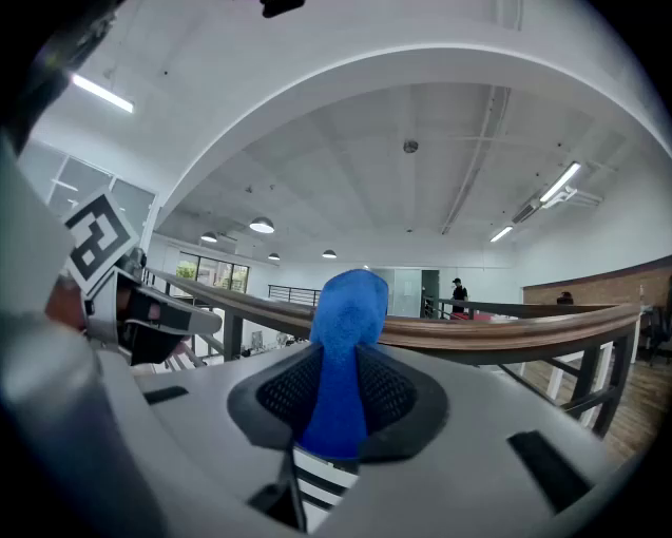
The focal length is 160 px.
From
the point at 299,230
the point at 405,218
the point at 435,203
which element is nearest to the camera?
the point at 435,203

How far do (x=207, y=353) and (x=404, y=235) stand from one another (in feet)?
32.211

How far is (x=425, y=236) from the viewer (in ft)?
18.457

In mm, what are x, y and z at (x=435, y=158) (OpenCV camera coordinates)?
(1940, -2152, 2411)

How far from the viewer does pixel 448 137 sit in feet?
5.991

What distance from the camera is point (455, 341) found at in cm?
24.2

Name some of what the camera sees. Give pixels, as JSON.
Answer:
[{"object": "handrail", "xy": [494, 328]}, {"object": "cloth", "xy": [347, 347]}]

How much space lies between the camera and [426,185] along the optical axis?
3.243 metres

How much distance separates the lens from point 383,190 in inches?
149.18

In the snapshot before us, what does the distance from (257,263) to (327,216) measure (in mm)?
4666

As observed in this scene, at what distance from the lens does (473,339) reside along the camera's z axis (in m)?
0.229

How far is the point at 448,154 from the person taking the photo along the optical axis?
7.206 ft

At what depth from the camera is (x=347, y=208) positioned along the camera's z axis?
4.905 metres

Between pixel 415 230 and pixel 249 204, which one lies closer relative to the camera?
pixel 249 204

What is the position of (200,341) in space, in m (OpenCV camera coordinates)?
(-5.751, 3.121, 5.309)

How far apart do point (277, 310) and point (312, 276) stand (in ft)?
24.064

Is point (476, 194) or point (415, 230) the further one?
point (415, 230)

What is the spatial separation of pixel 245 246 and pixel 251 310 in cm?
615.8
